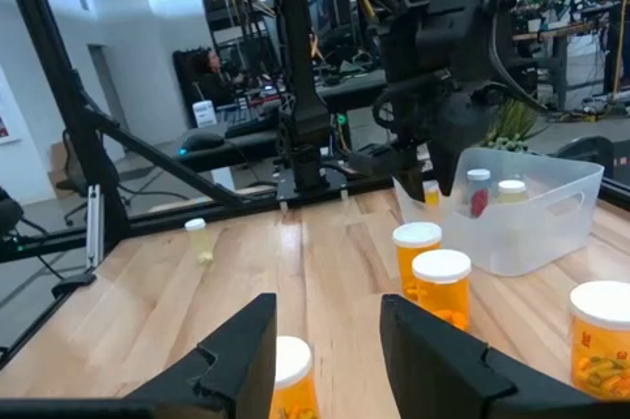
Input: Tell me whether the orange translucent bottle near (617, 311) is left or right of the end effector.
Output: right
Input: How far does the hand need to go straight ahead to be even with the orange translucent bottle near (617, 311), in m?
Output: 0.121
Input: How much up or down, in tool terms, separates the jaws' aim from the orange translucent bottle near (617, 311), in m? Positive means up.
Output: -0.073
